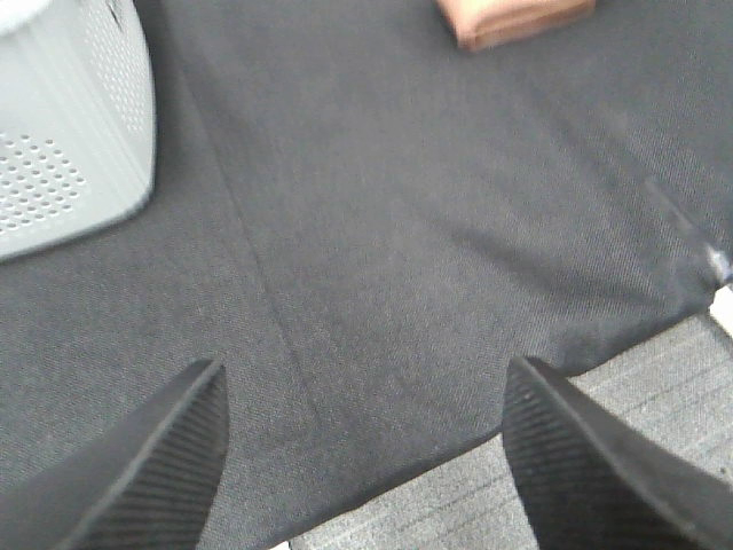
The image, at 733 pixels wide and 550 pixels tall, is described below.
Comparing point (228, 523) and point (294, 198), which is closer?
point (228, 523)

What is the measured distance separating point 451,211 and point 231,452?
0.215 m

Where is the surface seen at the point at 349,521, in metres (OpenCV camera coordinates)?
(-0.008, 0.145, 0.304)

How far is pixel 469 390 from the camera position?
1.078ft

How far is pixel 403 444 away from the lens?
0.313 meters

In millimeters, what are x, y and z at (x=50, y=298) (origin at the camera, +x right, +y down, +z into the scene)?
(-210, 33, 383)

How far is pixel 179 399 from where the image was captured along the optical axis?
3.77 inches

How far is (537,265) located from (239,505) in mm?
232

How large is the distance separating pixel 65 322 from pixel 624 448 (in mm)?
371

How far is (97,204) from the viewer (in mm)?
390

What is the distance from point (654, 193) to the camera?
408 mm

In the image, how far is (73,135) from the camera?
0.343m

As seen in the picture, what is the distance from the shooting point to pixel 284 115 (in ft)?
1.556

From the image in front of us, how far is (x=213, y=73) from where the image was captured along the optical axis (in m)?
0.512

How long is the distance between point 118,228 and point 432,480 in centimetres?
27.7

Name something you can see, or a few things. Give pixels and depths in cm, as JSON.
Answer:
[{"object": "basket", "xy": [68, 139], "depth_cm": 34.2}, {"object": "towel", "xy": [515, 20], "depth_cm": 51.7}]

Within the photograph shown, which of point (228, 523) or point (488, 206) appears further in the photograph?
point (488, 206)

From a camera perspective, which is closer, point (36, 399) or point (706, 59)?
point (36, 399)
